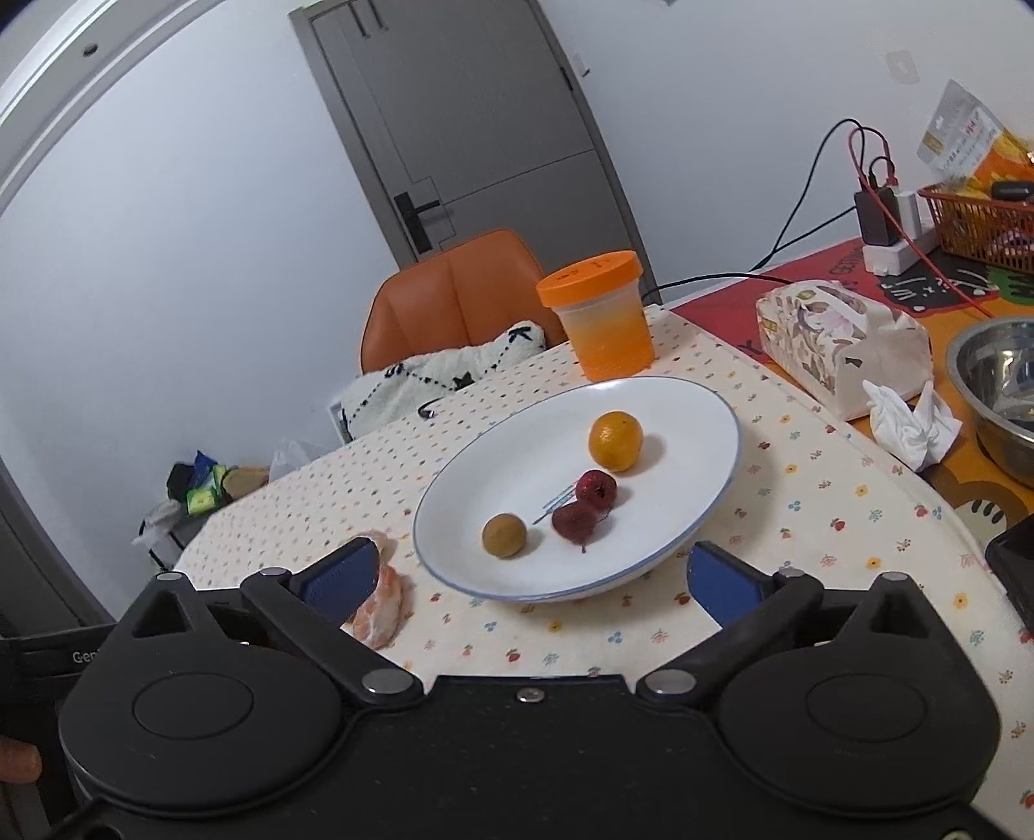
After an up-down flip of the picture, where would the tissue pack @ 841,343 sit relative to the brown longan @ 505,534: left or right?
right
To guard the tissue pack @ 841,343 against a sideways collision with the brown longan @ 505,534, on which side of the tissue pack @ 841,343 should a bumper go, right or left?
left
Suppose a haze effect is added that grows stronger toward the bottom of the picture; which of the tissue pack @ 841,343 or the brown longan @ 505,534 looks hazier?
the brown longan
